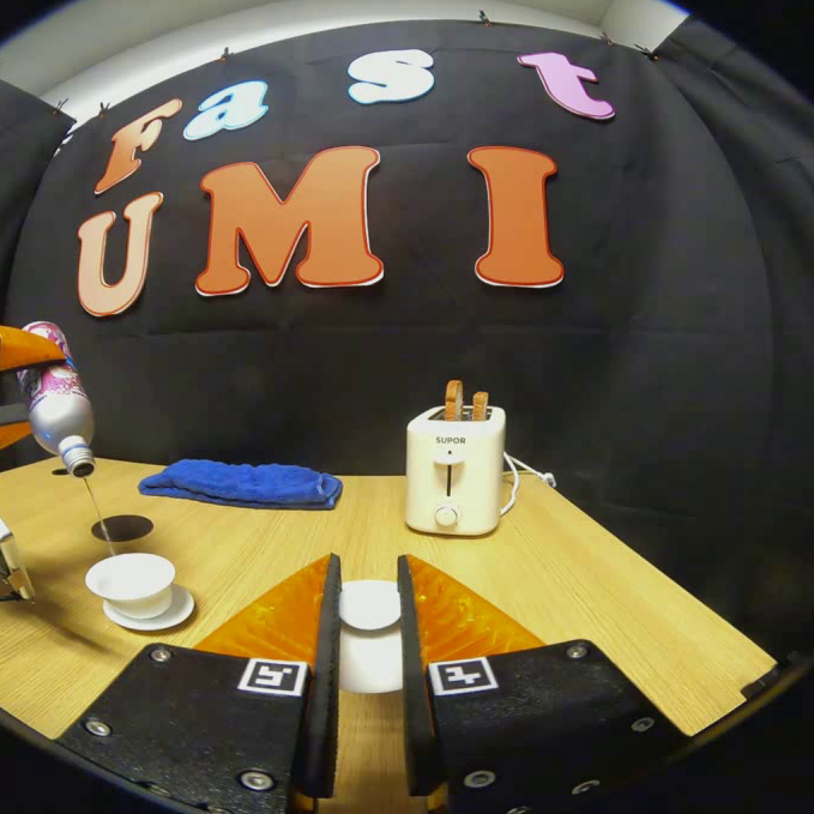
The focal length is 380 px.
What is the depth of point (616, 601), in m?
0.251
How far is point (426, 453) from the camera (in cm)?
46.0
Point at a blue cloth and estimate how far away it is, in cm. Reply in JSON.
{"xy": [272, 486], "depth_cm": 62.7}
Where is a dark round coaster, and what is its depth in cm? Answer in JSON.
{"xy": [124, 528], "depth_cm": 45.3}
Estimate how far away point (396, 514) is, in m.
0.553
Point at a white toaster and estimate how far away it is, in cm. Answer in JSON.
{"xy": [453, 464], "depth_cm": 44.3}
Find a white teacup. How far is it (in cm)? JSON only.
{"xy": [128, 578], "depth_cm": 25.3}
